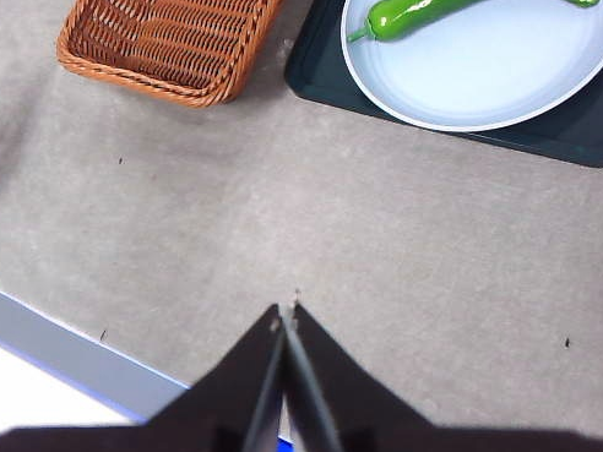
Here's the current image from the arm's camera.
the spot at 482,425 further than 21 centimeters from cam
yes
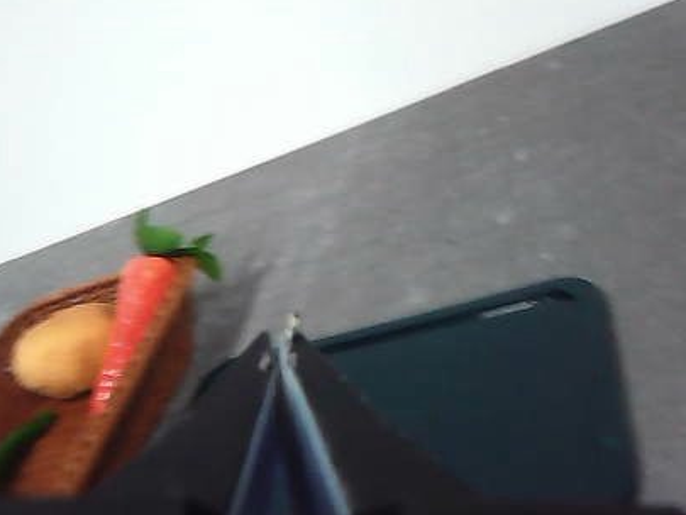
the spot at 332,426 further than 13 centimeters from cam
no
